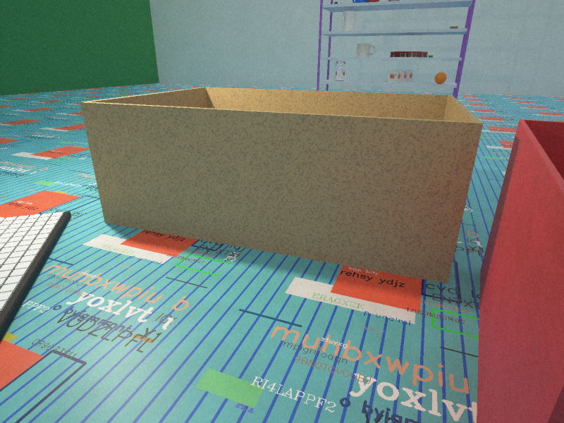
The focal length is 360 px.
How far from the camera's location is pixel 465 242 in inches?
24.13

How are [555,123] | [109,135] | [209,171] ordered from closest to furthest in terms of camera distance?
[555,123] < [209,171] < [109,135]

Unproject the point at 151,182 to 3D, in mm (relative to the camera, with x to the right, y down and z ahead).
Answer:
(-220, -48, 606)

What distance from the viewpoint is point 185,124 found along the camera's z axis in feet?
1.781

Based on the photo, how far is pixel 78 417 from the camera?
1.018ft

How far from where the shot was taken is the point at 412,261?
1.656 feet

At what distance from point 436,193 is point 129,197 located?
500 millimetres

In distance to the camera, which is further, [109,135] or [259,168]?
[109,135]

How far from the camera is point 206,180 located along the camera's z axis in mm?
568

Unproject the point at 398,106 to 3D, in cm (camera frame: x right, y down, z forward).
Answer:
(26.0, -23.3, 79.8)

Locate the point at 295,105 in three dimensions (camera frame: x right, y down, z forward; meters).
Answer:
(0.033, -0.258, 0.872)

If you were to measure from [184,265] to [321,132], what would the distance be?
0.280 m

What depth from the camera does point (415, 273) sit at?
510mm

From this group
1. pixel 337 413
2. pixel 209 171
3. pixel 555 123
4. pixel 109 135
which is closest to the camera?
pixel 337 413

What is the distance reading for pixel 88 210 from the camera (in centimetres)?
73.4

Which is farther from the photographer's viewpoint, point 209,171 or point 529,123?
point 209,171

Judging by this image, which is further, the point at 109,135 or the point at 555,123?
the point at 109,135

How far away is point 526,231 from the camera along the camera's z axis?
0.882ft

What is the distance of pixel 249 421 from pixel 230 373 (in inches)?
2.24

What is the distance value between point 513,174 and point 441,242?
0.126 metres

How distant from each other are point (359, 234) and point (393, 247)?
49 millimetres

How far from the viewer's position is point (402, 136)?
1.472 feet

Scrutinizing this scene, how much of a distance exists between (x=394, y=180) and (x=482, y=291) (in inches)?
7.05
